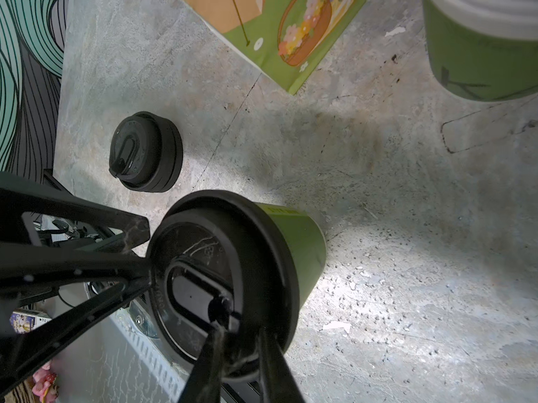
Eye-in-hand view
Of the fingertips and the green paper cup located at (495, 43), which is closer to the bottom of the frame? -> The fingertips are nearer the bottom of the frame than the green paper cup located at (495, 43).
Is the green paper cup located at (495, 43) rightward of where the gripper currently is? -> yes
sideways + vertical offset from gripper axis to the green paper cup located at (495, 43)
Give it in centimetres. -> Move 7.9 centimetres to the right and 9.8 centimetres up.
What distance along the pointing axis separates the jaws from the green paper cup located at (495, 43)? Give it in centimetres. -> Still 2.4 centimetres.
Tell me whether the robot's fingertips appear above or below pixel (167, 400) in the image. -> In the image, the robot's fingertips are above pixel (167, 400).
